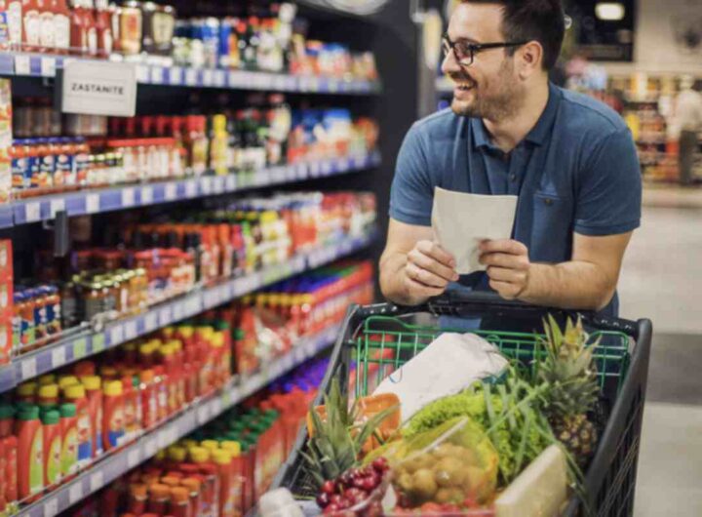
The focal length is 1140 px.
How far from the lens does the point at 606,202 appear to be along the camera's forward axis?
2562 mm

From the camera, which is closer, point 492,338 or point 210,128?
point 492,338

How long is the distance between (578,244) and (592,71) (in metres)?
19.5

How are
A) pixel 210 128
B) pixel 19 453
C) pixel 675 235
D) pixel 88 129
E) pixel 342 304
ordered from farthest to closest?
pixel 675 235, pixel 342 304, pixel 210 128, pixel 88 129, pixel 19 453

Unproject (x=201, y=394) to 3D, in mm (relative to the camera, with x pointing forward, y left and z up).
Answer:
(4535, 594, -540)

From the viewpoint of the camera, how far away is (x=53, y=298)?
3562mm

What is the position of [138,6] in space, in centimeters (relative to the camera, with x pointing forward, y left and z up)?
(414, 77, 91)

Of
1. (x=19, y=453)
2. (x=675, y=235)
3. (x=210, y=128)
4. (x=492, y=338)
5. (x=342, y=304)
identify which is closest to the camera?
(x=492, y=338)

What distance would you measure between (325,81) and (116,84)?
96.4 inches

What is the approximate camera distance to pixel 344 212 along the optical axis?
21.4 feet

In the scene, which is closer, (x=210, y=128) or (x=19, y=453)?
(x=19, y=453)

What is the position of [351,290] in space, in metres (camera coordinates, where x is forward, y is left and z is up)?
(6.69, 0.00, -0.19)

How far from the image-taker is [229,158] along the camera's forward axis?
5043 millimetres

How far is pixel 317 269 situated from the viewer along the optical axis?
6.90 meters

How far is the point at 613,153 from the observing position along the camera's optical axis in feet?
8.46

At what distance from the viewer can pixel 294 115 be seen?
6.20 m

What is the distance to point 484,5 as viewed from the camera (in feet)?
8.41

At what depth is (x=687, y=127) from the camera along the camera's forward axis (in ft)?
68.3

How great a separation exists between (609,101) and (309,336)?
1691 centimetres

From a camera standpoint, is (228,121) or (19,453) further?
(228,121)

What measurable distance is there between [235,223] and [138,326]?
126cm

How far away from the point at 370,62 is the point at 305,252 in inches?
66.7

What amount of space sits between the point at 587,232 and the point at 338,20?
488 cm
